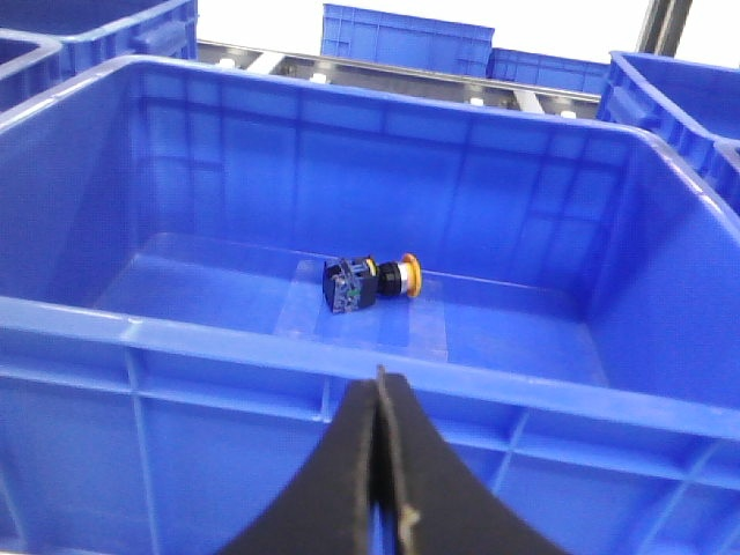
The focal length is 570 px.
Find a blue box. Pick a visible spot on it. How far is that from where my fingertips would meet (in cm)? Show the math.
Where the fingertips would meet: pixel (381, 420), depth ≈ 11.7 cm
Blue box: pixel (368, 35), depth ≈ 142.3 cm
Ahead = object depth - fingertip depth = 142.3 - 11.7 = 130.6 cm
Right of the fingertips ≈ 0.2 cm
Down from the fingertips ≈ -60.1 cm
Total distance = sqrt(ahead^2 + right^2 + down^2) = sqrt(130.6^2 + 0.2^2 + (-60.1)^2) = 143.8 cm
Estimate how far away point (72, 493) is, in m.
0.248
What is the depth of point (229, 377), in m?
0.205
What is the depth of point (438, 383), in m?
0.192
